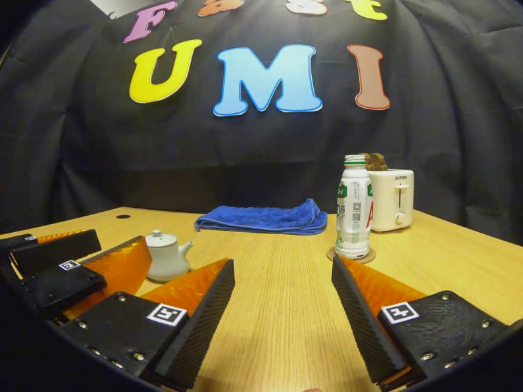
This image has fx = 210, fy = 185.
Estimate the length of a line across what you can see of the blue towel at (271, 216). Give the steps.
Actual size ≈ 37.1 cm
Opposite edges: (200, 216), (325, 216)
Apparent size = 325 - 200 = 125 px
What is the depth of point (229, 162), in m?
0.701
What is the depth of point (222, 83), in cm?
67.1
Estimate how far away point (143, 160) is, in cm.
71.3
